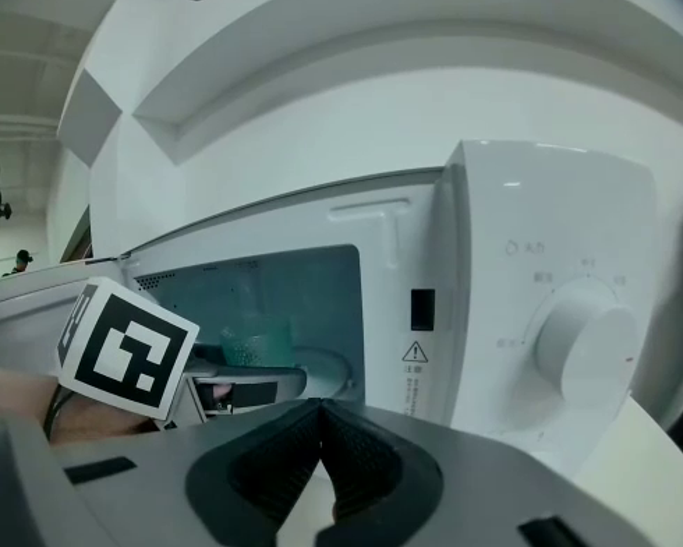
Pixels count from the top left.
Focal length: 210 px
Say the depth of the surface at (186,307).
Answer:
About 27.6 cm from the camera.
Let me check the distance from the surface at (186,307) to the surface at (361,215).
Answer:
Close to 31.6 cm.
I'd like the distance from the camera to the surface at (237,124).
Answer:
The depth is 43.8 cm.
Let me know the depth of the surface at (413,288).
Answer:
9.8 cm, roughly.
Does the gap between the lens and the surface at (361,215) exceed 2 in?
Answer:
Yep
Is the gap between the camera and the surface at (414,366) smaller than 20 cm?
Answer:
Yep
